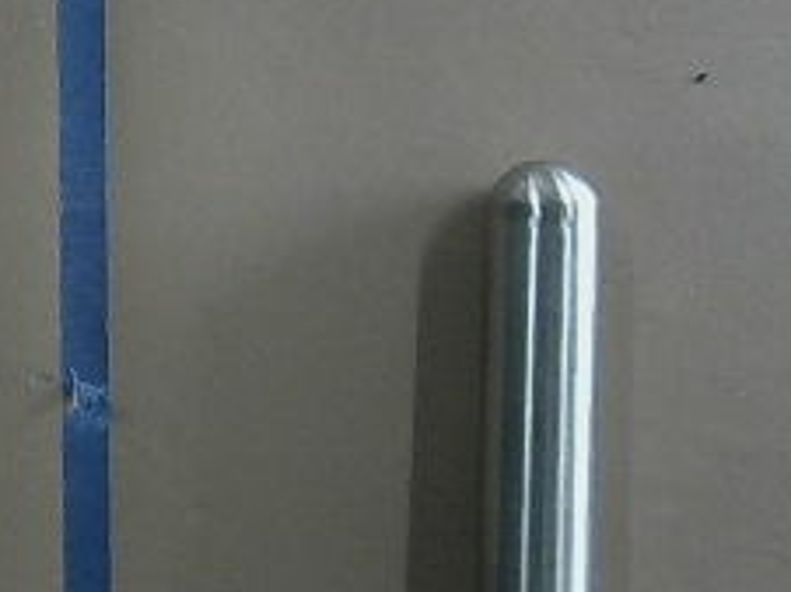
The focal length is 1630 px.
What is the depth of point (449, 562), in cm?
35.6
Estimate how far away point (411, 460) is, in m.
0.354
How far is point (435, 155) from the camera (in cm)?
35.3
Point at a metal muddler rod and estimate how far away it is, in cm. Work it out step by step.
Pixel: (544, 204)
Endpoints: (487, 559), (585, 561)
Apparent size = sqrt((585 - 487)^2 + (561 - 559)^2) = 98 px
True size ≈ 2.1 cm
Distance = focal length * true size / apparent size = 1630 * 2.1 / 98 = 34.9 cm
